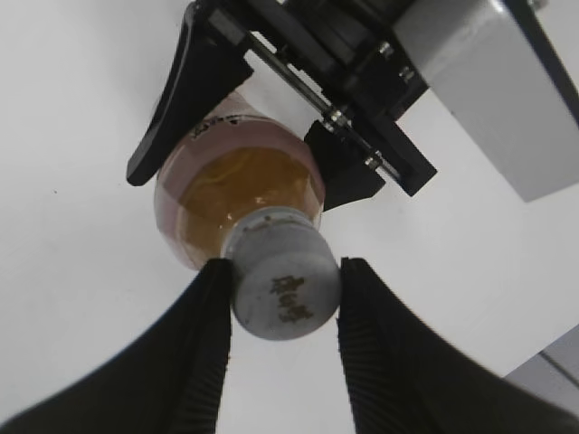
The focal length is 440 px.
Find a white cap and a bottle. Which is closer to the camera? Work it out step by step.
White cap: at (288, 287), depth: about 10.6 cm
Bottle: at (240, 192), depth: about 13.5 cm
Depths: 10.6 < 13.5
Closer: white cap
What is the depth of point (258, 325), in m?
0.108
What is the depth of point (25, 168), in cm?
28.5
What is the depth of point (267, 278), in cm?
10.5
